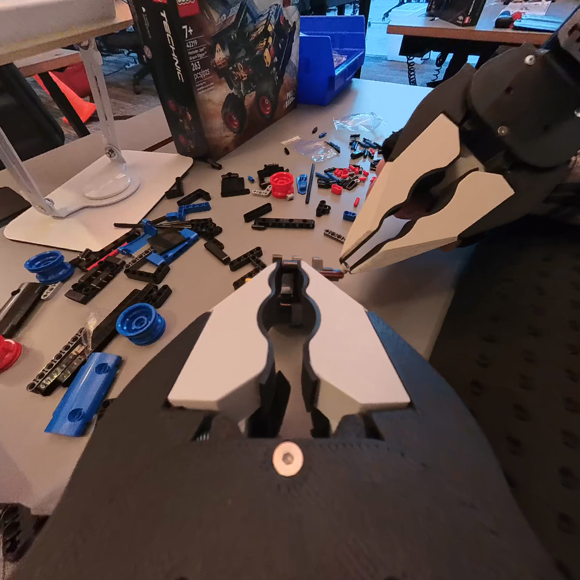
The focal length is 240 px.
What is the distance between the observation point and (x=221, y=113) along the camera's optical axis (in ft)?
1.17

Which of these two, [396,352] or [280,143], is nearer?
[396,352]

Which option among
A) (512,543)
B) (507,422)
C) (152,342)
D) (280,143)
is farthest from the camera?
(280,143)

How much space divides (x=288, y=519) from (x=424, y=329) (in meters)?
0.20

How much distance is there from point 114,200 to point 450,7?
1820mm

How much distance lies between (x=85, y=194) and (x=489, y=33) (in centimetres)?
165.4

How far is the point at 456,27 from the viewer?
1.11 metres

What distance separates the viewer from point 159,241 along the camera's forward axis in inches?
10.54

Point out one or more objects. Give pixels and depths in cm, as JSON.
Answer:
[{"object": "grey table", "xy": [392, 301], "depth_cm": 22.1}]

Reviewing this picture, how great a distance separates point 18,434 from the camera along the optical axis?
0.17 metres

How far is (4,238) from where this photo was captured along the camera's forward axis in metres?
0.30

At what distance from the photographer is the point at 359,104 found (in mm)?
500

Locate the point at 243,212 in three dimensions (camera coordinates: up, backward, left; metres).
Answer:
(0.098, -0.308, 0.059)

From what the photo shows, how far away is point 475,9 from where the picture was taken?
107.1 cm

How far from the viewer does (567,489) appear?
0.410ft

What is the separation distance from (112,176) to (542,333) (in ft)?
1.68

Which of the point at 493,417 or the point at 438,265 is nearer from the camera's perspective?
the point at 493,417

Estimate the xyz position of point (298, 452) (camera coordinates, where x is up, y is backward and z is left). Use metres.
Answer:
(-0.034, -0.051, -0.002)
